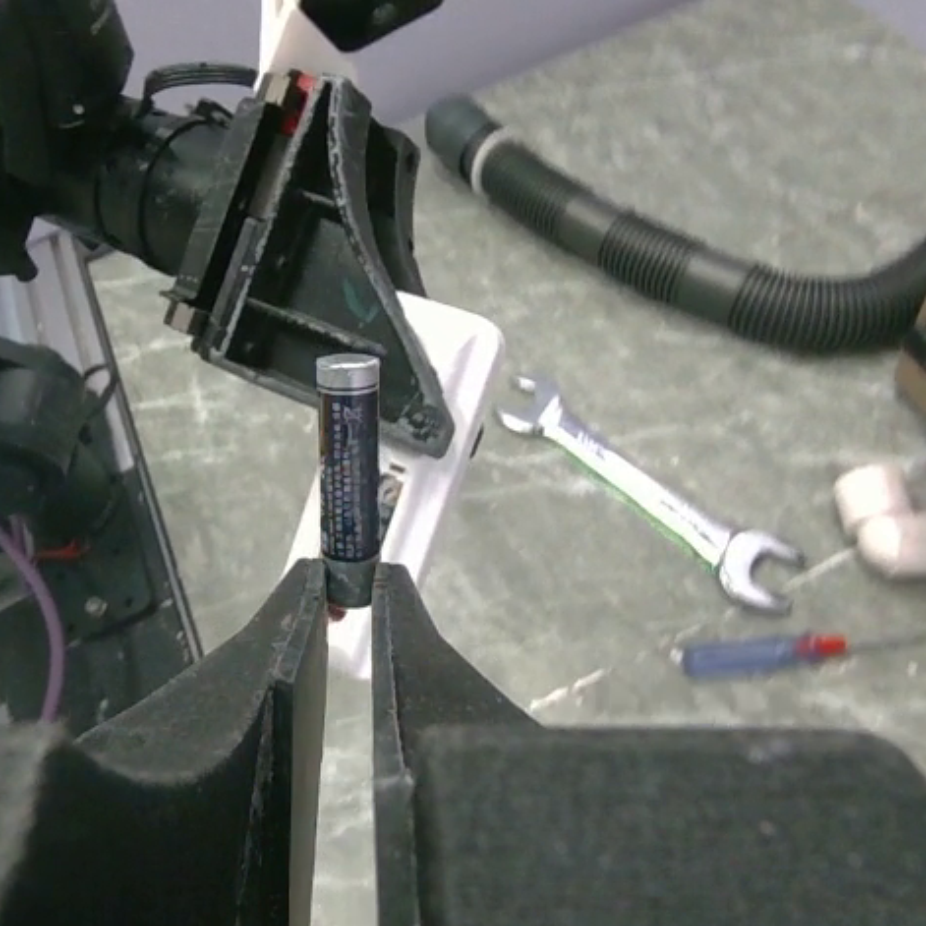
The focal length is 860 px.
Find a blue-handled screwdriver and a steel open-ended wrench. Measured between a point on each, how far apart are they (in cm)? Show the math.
Blue-handled screwdriver: at (734, 657), depth ≈ 46.6 cm
Steel open-ended wrench: at (730, 549), depth ≈ 50.1 cm
Gap in the image plane ≈ 5.7 cm
Depth gap = 50.1 - 46.6 = 3.5 cm
Total distance = √(gap in the image plane² + depth gap²) = √(5.7² + 3.5²) = 6.7 cm
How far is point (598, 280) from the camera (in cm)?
63.0
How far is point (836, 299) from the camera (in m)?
0.537
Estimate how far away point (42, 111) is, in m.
0.291
